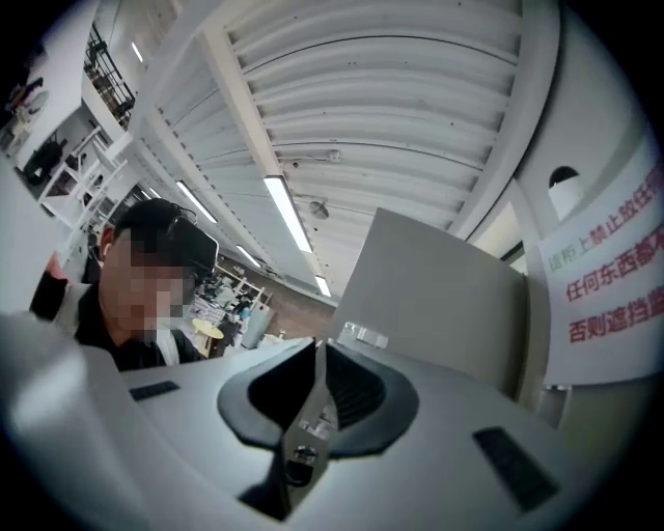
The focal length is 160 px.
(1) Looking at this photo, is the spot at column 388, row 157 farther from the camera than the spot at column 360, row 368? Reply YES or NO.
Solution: YES
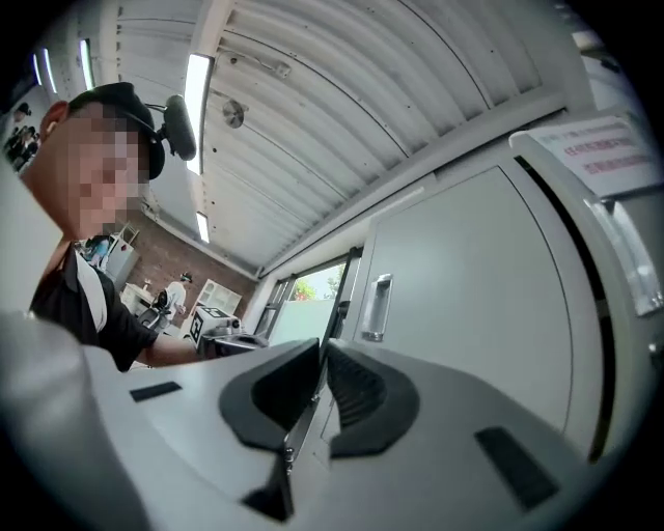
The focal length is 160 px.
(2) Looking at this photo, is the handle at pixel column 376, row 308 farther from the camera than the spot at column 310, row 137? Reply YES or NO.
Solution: NO
